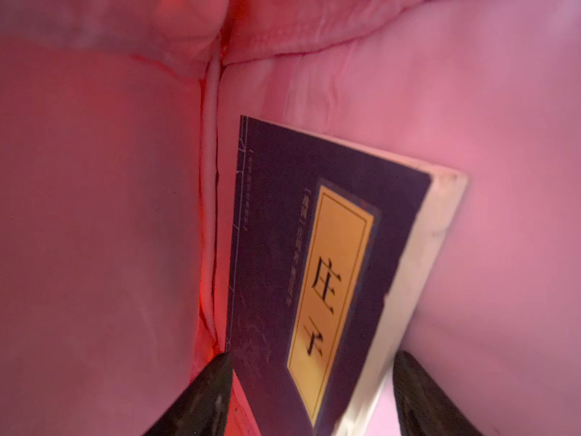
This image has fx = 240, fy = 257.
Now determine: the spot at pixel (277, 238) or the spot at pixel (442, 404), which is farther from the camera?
spot at pixel (277, 238)

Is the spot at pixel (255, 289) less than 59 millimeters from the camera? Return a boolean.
false

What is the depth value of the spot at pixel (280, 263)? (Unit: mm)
119

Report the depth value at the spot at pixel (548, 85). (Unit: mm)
48

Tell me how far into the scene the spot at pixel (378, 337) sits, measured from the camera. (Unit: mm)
75

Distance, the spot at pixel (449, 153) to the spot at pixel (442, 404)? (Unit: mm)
62

